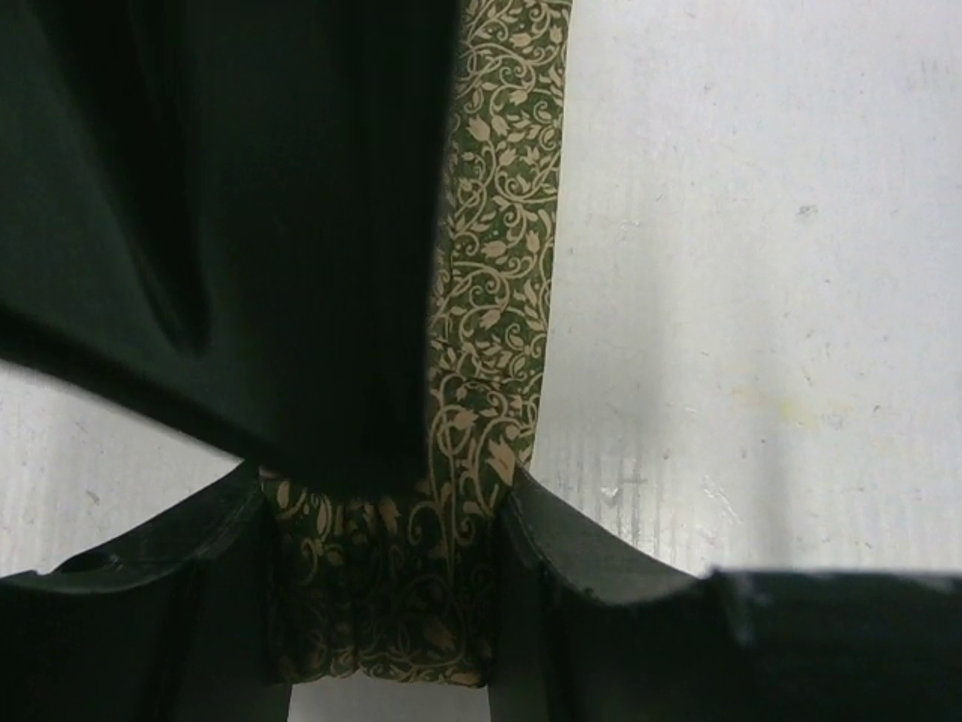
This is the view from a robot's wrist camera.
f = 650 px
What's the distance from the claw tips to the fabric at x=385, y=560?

3.5 cm

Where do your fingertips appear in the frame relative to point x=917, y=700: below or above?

above

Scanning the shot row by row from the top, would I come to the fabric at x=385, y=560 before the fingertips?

no

